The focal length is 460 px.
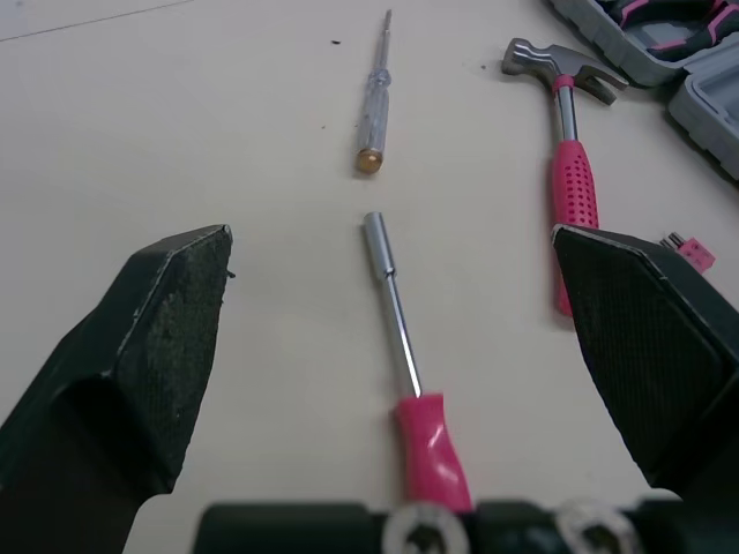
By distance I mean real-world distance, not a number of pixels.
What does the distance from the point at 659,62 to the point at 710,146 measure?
0.213 ft

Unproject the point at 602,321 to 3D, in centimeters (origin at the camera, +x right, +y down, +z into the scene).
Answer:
(4.0, 0.8, 7.8)

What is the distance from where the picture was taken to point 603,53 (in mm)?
321

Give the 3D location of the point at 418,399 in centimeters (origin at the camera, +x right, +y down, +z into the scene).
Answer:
(1.8, 4.6, 16.9)

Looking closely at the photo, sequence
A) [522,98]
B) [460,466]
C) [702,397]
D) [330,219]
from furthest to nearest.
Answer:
[522,98]
[330,219]
[460,466]
[702,397]

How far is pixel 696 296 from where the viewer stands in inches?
2.46

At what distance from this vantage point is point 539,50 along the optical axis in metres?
0.301

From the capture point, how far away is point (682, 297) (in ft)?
0.204

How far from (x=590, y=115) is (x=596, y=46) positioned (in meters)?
0.083

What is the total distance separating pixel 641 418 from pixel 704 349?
17mm

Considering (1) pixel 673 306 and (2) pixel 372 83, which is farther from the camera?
(2) pixel 372 83

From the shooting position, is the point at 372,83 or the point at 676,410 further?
the point at 372,83

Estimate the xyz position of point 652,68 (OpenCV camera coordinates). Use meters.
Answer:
(0.185, -0.136, 0.291)

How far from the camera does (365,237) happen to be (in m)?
0.212

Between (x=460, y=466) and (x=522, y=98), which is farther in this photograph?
(x=522, y=98)

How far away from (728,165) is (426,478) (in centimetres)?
25.8

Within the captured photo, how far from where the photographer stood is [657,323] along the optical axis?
2.55 inches

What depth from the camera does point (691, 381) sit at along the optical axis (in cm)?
5.9

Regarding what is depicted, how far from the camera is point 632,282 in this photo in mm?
70

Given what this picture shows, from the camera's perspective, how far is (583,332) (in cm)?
8.4

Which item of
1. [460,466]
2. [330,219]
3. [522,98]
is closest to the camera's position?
[460,466]
